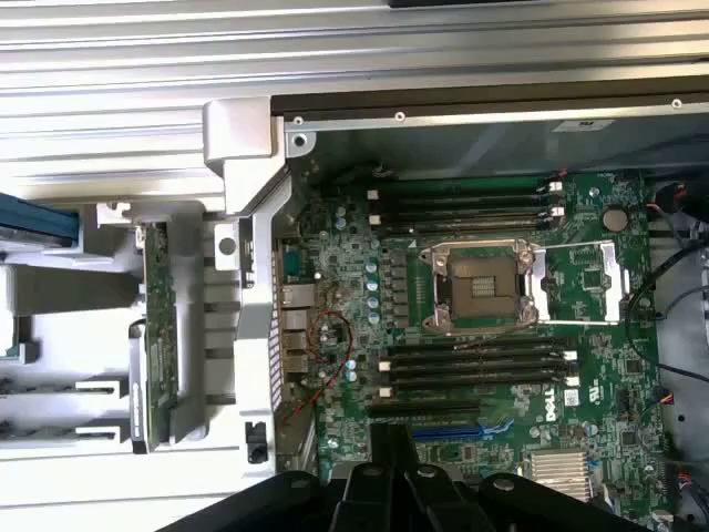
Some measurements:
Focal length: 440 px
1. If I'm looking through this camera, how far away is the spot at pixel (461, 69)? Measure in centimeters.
37.9 cm
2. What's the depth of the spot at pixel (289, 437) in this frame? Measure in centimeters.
27.8 cm
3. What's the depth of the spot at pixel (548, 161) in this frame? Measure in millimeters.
330 mm
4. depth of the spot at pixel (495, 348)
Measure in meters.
0.359 m
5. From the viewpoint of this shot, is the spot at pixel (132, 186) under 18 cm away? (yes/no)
no
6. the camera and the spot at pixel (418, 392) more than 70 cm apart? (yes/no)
no
